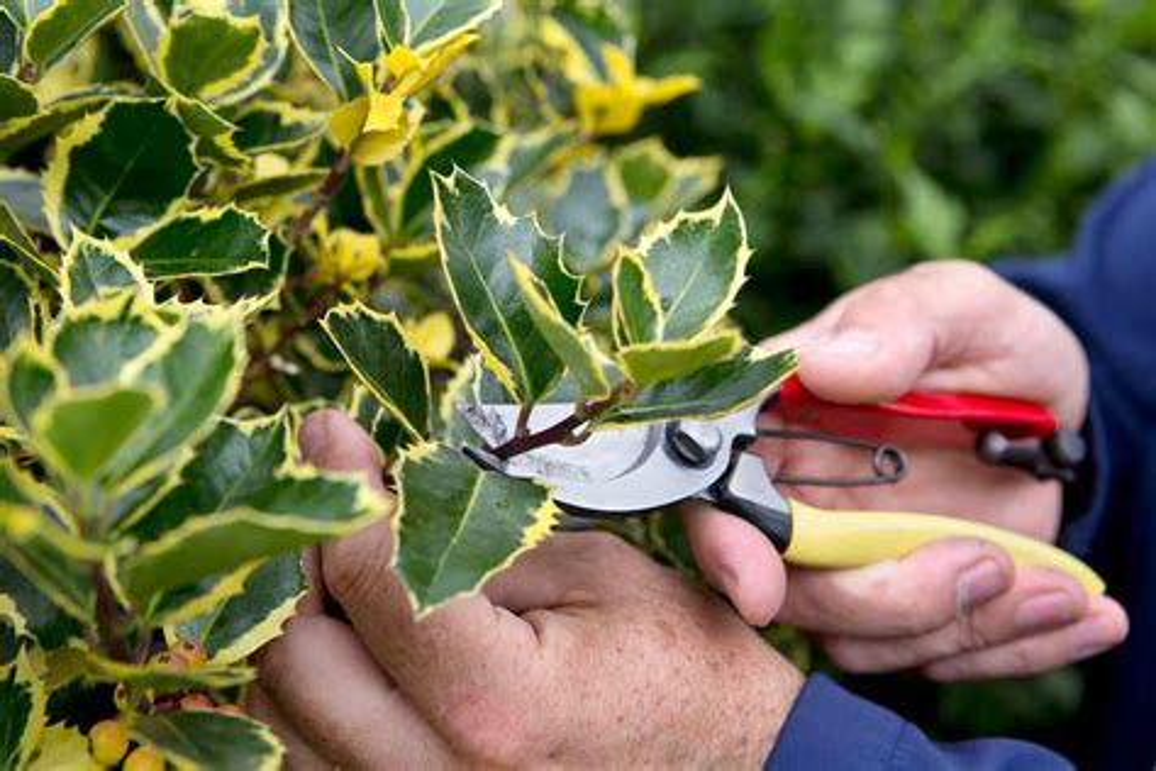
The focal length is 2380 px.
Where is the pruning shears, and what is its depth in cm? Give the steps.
Location: (759, 496)
Opposite edges: (467, 452), (1071, 476)
Size in the image = √((1071 − 467)² + (476 − 452)²) = 604 px
Real size ≈ 18.1 cm
Depth = focal length × real size ÷ size in the image = 2380 × 18.1 ÷ 604 = 71.3 cm
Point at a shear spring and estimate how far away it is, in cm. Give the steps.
Location: (879, 459)
Opposite edges: (759, 435), (906, 469)
Size in the image = √((906 − 759)² + (469 − 435)²) = 151 px
Real size ≈ 5.0 cm
Depth = focal length × real size ÷ size in the image = 2380 × 5.0 ÷ 151 = 78.8 cm
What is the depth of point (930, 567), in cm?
75.2
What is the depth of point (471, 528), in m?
0.56
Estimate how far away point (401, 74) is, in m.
0.60
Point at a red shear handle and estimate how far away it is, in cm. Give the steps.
Location: (918, 415)
Opposite edges: (771, 408), (1057, 423)
Size in the image = √((1057 − 771)² + (423 − 408)²) = 286 px
Real size ≈ 9.5 cm
Depth = focal length × real size ÷ size in the image = 2380 × 9.5 ÷ 286 = 79.1 cm
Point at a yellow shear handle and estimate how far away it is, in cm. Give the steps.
Location: (908, 537)
Opposite edges: (791, 530), (1103, 581)
Size in the image = √((1103 − 791)² + (581 − 530)²) = 316 px
Real size ≈ 9.7 cm
Depth = focal length × real size ÷ size in the image = 2380 × 9.7 ÷ 316 = 73.1 cm
